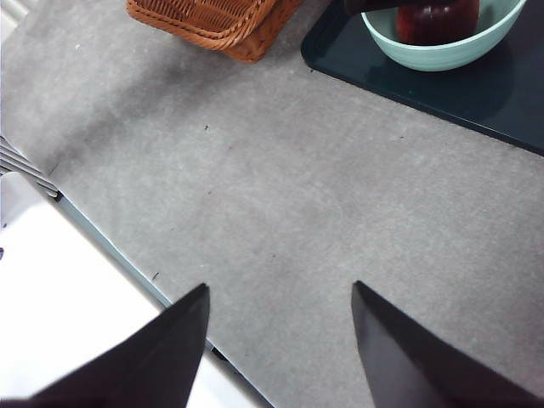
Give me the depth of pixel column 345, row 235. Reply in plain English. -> I'd estimate 30 cm.
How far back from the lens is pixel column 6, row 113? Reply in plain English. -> It's 55 cm away.
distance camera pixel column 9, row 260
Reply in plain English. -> Around 44 cm.
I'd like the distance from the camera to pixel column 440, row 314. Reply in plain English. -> Roughly 26 cm from the viewpoint.
